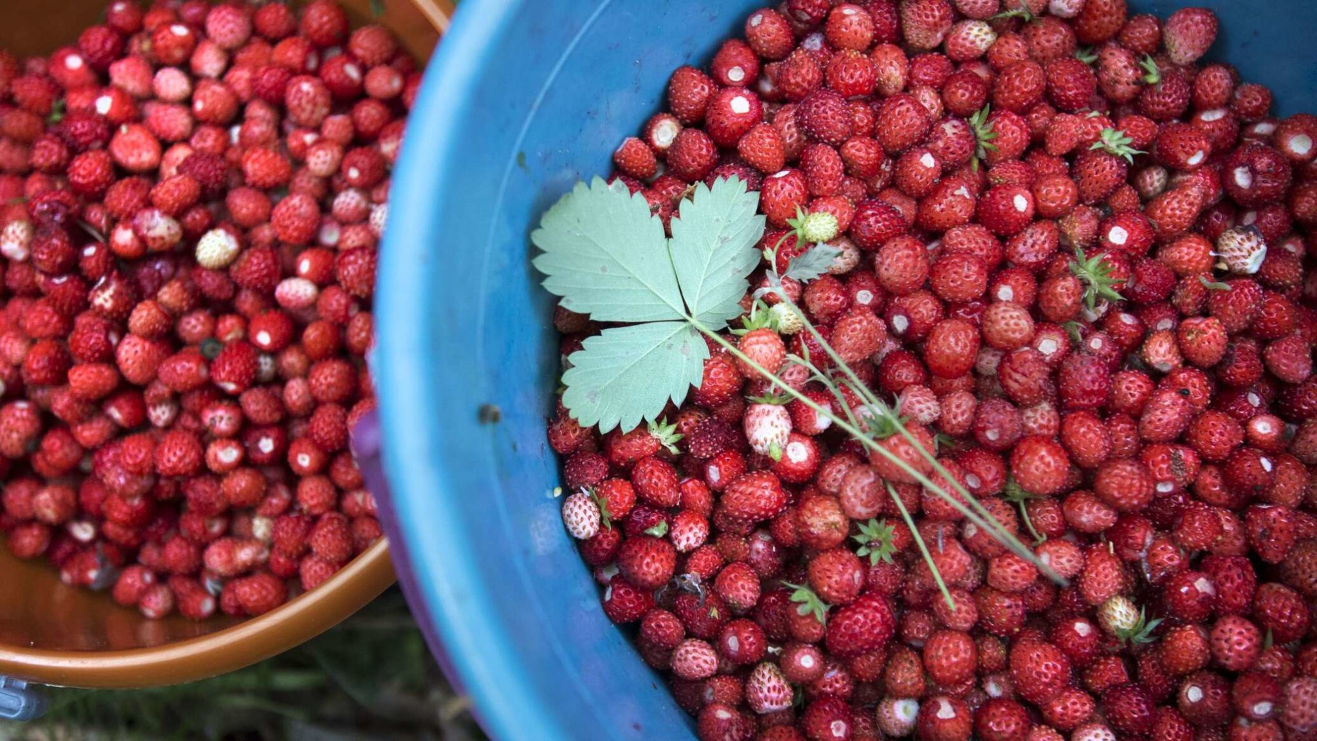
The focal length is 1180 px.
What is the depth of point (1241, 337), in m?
0.294
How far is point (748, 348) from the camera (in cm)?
27.5
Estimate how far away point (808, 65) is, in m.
0.300
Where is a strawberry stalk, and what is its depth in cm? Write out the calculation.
Pixel: (890, 457)
Edges: (688, 316), (1064, 580)
Apparent size = √((1064 − 688)² + (580 − 316)²) = 459 px
Actual size ≈ 9.7 cm
Distance from the camera = focal length × actual size / apparent size = 1180 × 9.7 / 459 = 24.9 cm
